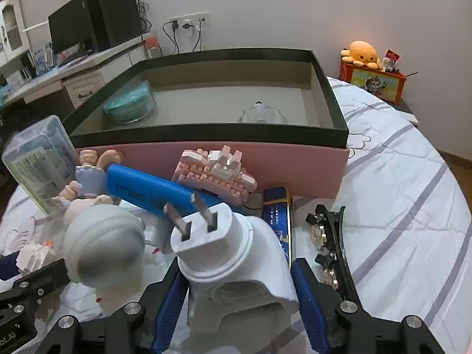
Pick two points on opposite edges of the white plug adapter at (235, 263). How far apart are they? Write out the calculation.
Real size ≈ 4.6 cm
Opposite edges: (184, 276), (283, 252)
Size in the image = √((283 - 184)² + (276 - 252)²) = 102 px
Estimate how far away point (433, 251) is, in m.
0.130
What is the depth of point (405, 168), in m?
0.188
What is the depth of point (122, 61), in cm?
96.2
